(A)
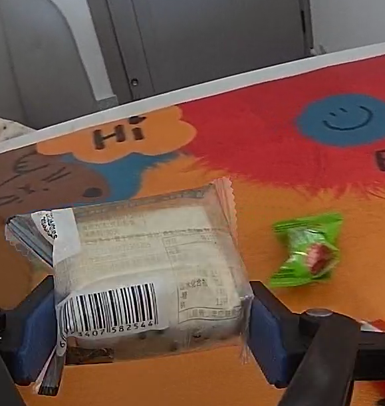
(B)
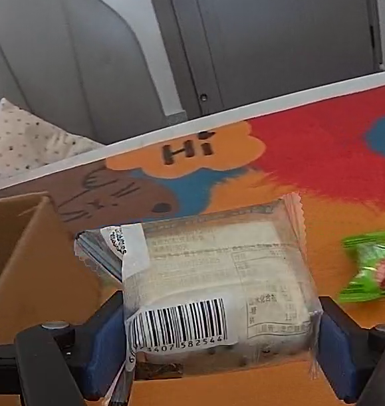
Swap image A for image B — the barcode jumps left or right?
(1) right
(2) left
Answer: (1) right
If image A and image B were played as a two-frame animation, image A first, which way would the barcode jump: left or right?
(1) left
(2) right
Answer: (2) right
